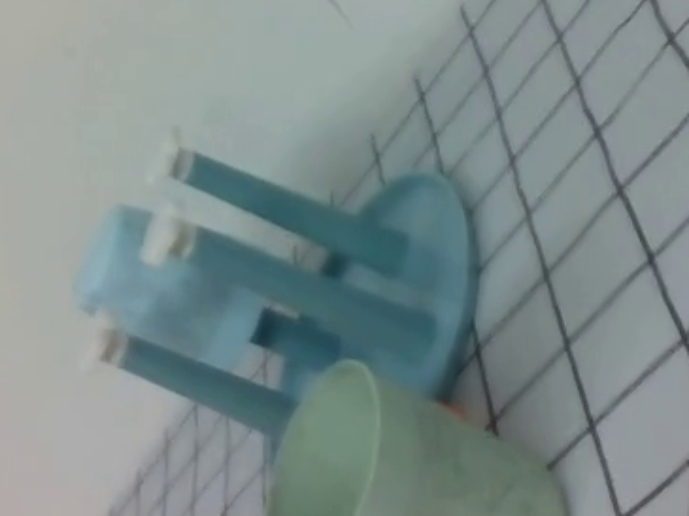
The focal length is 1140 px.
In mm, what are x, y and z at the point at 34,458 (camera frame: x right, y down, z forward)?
(-209, 135, 776)

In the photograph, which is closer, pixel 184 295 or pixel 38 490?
pixel 184 295

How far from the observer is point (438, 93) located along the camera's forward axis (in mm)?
585

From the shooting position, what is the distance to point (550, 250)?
0.448 m

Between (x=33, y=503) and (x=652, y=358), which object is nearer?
(x=652, y=358)

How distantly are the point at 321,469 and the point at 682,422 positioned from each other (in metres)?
0.120

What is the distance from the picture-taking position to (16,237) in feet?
2.174

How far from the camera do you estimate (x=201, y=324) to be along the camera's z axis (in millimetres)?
514

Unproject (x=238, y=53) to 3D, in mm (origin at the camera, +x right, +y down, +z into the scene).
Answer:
(-56, -109, 603)

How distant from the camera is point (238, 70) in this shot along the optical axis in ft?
2.000

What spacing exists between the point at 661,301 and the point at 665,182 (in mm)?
47

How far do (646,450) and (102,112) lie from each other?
1.204 feet

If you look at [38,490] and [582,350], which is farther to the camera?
[38,490]

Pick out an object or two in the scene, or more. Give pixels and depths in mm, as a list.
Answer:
- green cup [408,496]: 343 mm

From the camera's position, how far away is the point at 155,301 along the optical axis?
0.505 meters

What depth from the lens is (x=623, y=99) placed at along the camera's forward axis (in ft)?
1.449

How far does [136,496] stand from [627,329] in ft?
1.513

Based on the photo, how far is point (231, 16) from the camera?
58.9 cm
